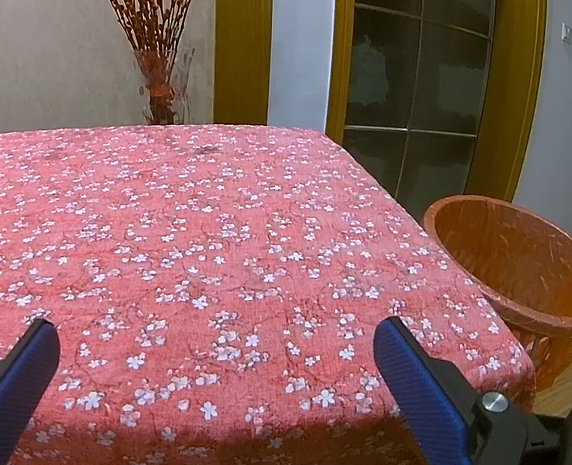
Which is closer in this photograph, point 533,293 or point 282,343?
point 282,343

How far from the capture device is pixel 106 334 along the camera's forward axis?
22.2 cm

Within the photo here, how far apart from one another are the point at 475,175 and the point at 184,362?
1.922 m

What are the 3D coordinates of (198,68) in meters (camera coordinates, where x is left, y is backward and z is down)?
(0.243, -1.019, -0.477)

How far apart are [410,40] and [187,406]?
5.415 ft

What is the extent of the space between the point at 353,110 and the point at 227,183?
1.224 m

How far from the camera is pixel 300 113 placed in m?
1.172

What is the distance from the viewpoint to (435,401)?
79 mm

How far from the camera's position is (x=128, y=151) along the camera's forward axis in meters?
0.523

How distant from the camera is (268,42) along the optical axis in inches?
40.14

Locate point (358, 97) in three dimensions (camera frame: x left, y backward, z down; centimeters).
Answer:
(-31.7, -150.8, -55.0)

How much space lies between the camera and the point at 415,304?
0.291 meters

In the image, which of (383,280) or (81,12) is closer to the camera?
(383,280)

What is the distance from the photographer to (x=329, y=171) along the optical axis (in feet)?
1.723

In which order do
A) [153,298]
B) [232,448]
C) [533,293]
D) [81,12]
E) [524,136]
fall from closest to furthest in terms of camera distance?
[232,448], [153,298], [533,293], [81,12], [524,136]

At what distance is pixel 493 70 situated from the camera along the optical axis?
5.099 feet

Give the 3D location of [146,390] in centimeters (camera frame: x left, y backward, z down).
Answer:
(7.4, -19.0, 8.9)

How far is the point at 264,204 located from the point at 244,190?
0.125ft

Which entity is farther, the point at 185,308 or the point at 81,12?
the point at 81,12

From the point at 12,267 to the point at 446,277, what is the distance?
37.8 cm

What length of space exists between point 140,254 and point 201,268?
0.178ft

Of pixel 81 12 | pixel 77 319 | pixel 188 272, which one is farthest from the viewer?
pixel 81 12

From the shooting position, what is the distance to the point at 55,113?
0.968 m
